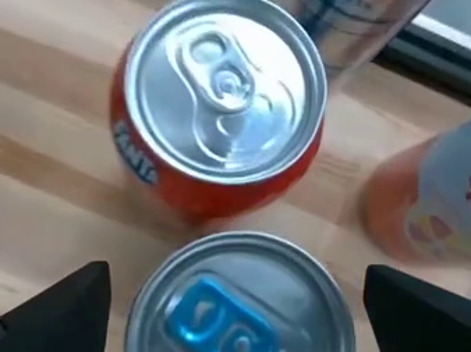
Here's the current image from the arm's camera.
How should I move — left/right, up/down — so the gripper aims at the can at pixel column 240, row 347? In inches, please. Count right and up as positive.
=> (-0.1, -0.3)
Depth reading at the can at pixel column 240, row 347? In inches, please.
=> 3.8
